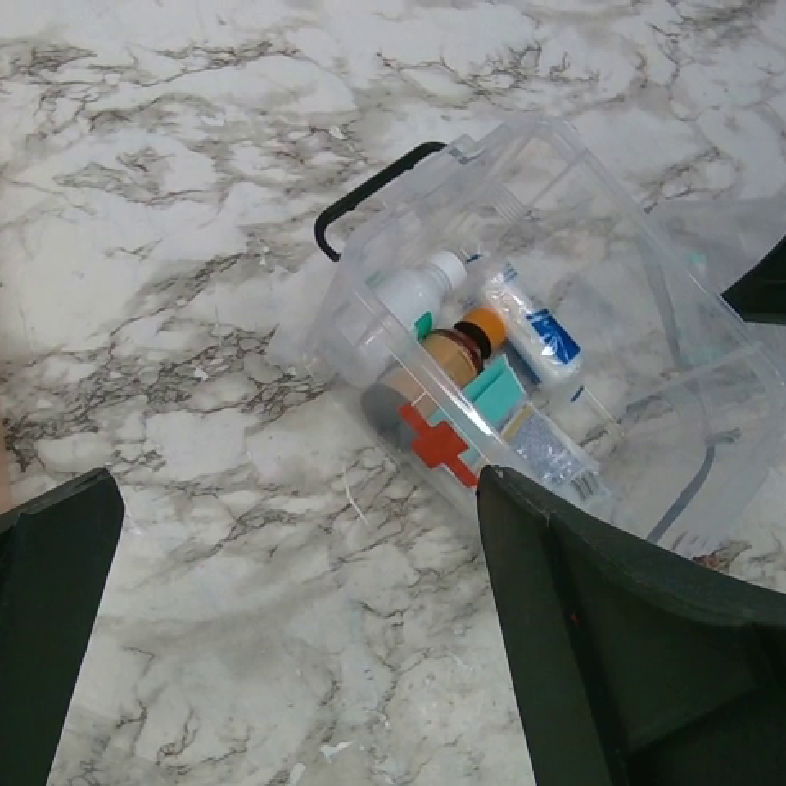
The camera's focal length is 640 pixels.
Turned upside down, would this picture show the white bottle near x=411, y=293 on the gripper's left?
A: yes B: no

A: yes

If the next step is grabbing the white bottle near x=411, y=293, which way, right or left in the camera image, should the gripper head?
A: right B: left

A: right

